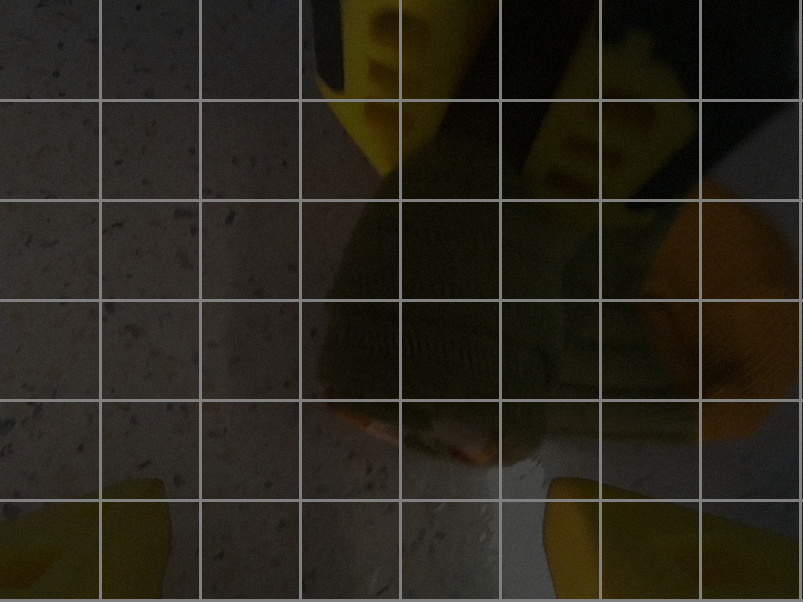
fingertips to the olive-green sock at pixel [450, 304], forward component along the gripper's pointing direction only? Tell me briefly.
Around 0.8 inches forward.
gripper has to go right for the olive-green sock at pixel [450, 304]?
Yes
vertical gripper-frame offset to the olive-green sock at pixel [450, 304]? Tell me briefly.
Just 1.0 inches up.
